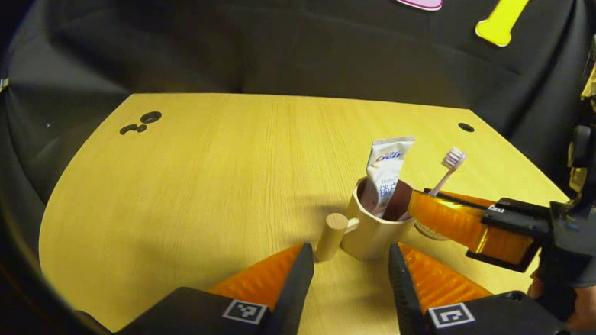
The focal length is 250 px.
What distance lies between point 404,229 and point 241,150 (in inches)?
12.36

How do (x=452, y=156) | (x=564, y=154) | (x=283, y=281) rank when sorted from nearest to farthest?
(x=283, y=281), (x=452, y=156), (x=564, y=154)

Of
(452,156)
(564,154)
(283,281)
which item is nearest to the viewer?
(283,281)

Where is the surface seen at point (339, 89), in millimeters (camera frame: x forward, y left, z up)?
(582, -101, 223)

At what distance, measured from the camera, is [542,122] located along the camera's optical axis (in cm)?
56.1

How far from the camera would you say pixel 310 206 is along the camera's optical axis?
13.79 inches

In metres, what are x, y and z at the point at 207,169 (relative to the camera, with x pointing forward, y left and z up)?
(0.386, 0.151, -0.008)

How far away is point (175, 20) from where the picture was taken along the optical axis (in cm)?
38.3

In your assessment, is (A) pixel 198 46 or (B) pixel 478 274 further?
(A) pixel 198 46

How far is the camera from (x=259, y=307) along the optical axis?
79 millimetres

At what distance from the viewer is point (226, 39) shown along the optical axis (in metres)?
0.44

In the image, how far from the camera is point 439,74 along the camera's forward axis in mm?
538

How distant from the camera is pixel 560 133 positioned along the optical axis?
50.6 cm

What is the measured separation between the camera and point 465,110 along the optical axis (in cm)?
67.1

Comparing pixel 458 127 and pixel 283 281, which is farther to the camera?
pixel 458 127

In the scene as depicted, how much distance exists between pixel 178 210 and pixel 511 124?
1.10 meters

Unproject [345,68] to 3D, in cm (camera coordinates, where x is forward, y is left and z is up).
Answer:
(53.0, -10.5, 26.8)

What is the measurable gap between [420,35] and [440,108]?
0.31 metres

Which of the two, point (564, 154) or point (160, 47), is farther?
point (564, 154)

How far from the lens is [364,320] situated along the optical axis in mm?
215

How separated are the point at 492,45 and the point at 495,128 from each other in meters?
0.41

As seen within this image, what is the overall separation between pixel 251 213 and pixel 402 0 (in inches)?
21.60

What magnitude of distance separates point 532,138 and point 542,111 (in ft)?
0.45
